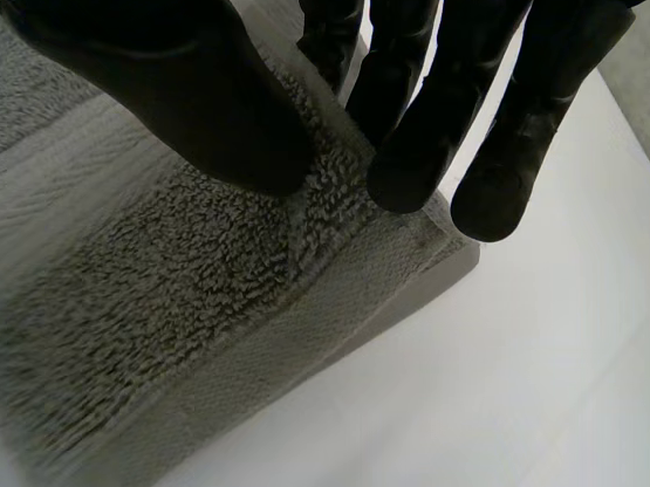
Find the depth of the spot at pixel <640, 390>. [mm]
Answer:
Around 362 millimeters
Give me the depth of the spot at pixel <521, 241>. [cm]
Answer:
Around 34.2 centimeters
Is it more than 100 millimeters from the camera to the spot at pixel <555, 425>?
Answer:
Yes
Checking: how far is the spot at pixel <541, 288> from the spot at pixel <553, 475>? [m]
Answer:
Around 0.125 meters
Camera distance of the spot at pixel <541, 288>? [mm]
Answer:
Around 334 millimeters
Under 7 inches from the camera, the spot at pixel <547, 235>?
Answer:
No
